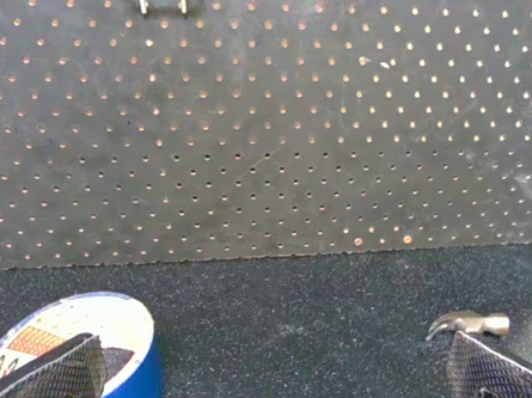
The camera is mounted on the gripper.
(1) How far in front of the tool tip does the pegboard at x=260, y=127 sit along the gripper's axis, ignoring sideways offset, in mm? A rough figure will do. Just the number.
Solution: 253
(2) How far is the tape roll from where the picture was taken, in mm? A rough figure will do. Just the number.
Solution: 268
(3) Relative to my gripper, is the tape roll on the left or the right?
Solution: left
